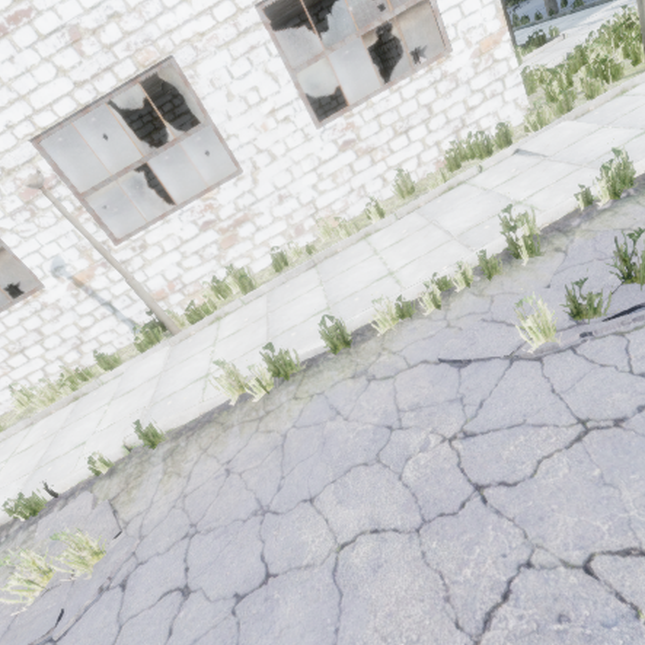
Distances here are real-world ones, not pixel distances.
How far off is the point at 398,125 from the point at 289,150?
2.17 meters

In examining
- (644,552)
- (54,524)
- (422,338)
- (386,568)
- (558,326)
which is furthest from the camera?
(54,524)

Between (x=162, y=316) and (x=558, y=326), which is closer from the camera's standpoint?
(x=558, y=326)

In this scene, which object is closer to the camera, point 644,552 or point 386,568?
point 644,552

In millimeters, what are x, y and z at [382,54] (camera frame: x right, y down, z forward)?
(2144, -9156, 16378)

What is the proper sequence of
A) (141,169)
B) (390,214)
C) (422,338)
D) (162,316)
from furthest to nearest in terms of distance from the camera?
(141,169)
(162,316)
(390,214)
(422,338)

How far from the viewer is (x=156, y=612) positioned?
3.57m

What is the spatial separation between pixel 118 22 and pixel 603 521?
31.5 ft

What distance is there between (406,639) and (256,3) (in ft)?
30.4

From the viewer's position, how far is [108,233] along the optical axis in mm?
9546

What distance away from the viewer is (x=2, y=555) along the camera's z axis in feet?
18.3

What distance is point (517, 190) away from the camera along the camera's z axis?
21.8 feet

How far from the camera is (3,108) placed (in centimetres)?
857

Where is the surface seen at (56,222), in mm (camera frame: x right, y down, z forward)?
(-4879, -1832, 9344)

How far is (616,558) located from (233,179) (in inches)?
343

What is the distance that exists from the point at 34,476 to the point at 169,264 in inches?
178

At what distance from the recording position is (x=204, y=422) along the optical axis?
5699 millimetres

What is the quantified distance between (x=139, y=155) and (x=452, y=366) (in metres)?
16.7

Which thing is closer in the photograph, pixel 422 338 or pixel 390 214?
pixel 422 338

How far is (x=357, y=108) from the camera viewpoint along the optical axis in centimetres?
898

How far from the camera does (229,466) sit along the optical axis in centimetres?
466

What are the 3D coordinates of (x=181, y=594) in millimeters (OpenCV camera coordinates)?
(-1060, 2086, 3581)

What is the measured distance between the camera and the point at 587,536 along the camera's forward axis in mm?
2320
